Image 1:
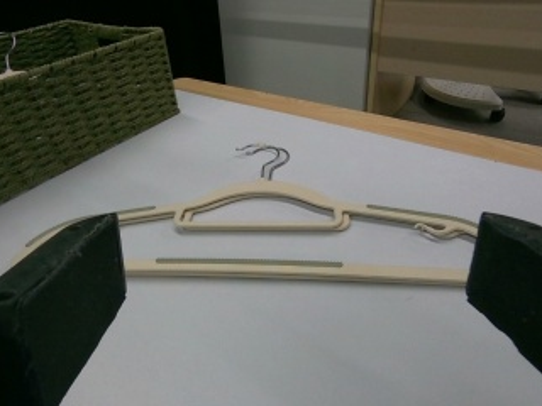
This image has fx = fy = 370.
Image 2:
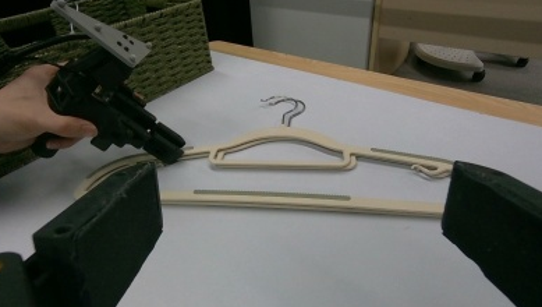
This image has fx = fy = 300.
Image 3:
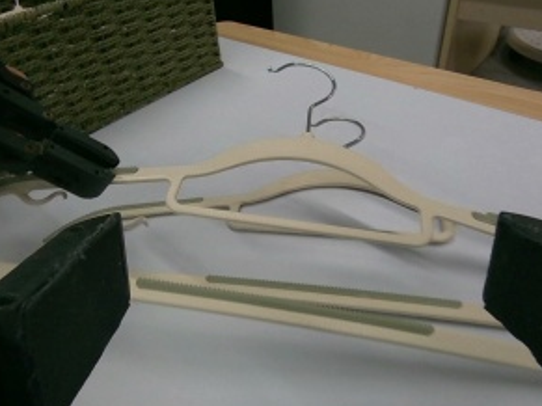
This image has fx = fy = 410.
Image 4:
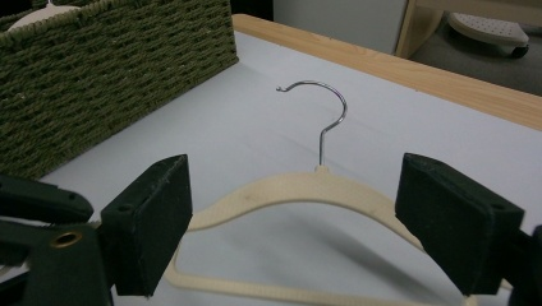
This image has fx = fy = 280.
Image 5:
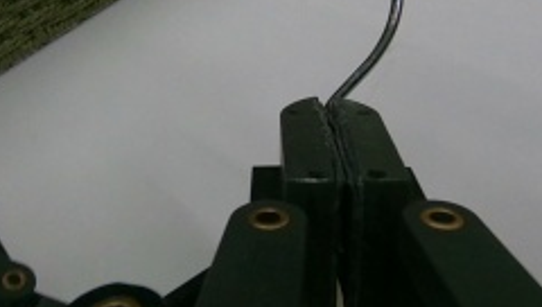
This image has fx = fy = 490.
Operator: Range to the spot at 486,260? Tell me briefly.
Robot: Approximately 6.4cm.
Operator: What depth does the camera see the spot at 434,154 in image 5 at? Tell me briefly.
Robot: The depth is 20.6cm.
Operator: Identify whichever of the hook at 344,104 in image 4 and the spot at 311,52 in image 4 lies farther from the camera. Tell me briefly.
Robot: The farther one is the spot at 311,52 in image 4.
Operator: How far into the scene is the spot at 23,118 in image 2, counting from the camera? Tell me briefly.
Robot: 27.7cm, roughly.
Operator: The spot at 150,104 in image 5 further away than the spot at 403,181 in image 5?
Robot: Yes
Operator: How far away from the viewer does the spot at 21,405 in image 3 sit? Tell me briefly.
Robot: Maybe 6.0cm.
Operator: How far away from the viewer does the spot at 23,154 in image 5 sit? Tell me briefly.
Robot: Looks like 24.2cm.
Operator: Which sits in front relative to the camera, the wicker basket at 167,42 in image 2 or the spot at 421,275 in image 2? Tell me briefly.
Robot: I'd say the spot at 421,275 in image 2.
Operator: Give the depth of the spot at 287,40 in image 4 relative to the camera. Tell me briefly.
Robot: Estimated at 45.6cm.
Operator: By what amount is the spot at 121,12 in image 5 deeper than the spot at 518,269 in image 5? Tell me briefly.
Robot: Something like 24.2cm.
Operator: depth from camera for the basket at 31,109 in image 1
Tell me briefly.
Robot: The basket at 31,109 in image 1 sits about 39.0cm away.
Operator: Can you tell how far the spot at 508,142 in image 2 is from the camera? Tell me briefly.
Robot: Close to 32.0cm.
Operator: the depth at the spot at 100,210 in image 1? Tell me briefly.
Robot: It's roughly 37.2cm from the lens.
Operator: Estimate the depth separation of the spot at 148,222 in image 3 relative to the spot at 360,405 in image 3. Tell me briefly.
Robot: The spot at 148,222 in image 3 sits 10.9cm further back.
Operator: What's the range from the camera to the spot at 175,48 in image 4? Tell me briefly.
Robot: It's 30.6cm away.
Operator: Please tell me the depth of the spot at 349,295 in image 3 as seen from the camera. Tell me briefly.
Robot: Approximately 22.9cm.
